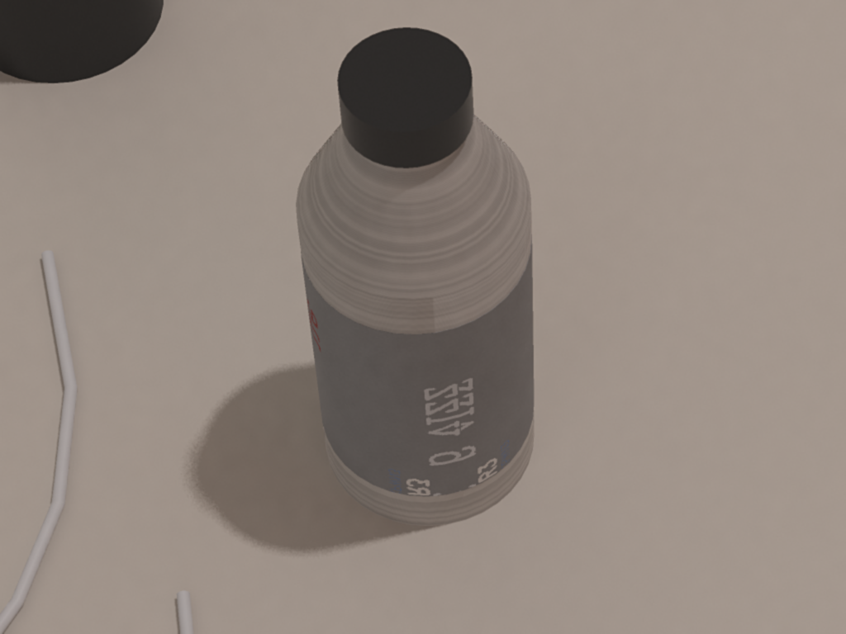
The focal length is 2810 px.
Input: Depth reading at the point at [475, 302]?
[1] 16.0 cm
[2] 131.6 cm
[3] 32.3 cm
[4] 65.2 cm
Output: [4]
Input: Depth reading at the bottle @ [419, 286]?
[1] 238.4 cm
[2] 459.4 cm
[3] 64.2 cm
[4] 123.8 cm
Output: [3]
Input: Depth reading at the point at [531, 403]?
[1] 72.0 cm
[2] 105.7 cm
[3] 33.5 cm
[4] 49.1 cm
Output: [1]
Input: Depth reading at the point at [328, 362]?
[1] 68.7 cm
[2] 323.1 cm
[3] 148.9 cm
Output: [1]
